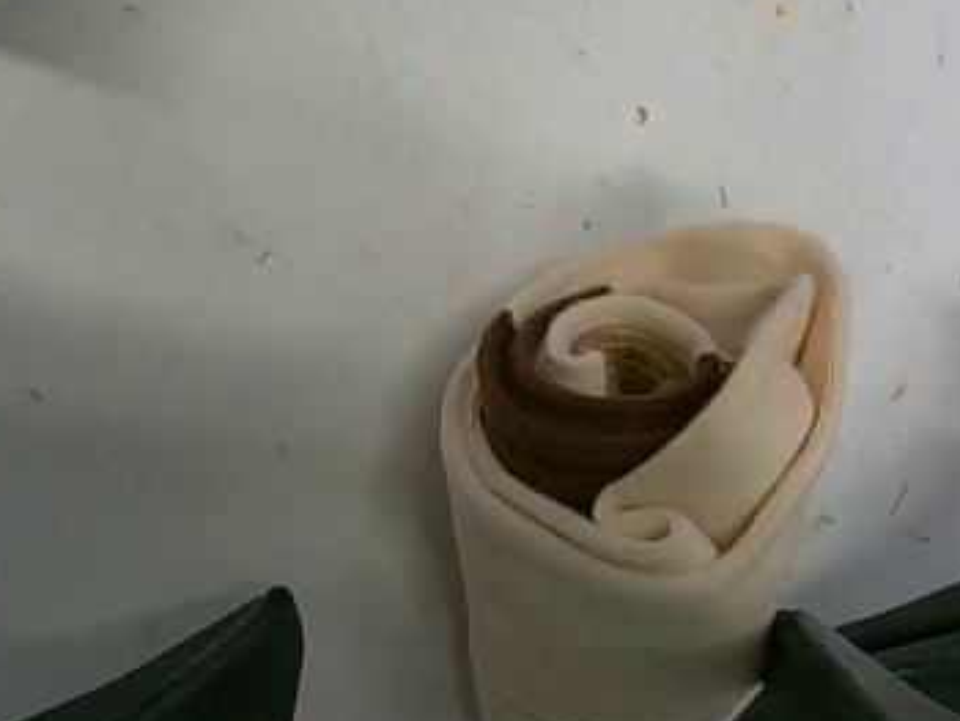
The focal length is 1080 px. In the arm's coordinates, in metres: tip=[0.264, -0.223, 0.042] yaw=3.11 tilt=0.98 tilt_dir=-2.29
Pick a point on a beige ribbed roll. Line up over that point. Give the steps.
Beige ribbed roll: at (637, 426)
Where the gripper would land: (532, 627)
Error right in the image ≈ 0.007 m
Error up in the image ≈ 0.028 m
Image right, in the arm's axes = (cos(yaw), sin(yaw)) = (cos(3.11), sin(3.11)) = (-1.000, 0.032)
Image up, in the arm's axes = (-sin(yaw), cos(yaw)) = (-0.032, -1.000)
Move = error right · image right + error up · image up = 0.007 · (-1.000, 0.032) + 0.028 · (-0.032, -1.000) = (-0.008, -0.028) m
New position = tip + move = (0.264, -0.223) + (-0.008, -0.028) = (0.256, -0.251) m
Distance to move = √((-0.008)² + (-0.028)²) = 0.029 m
Lined up to begin with (within 0.02 m)? 0.029 ≥ 0.02, so no
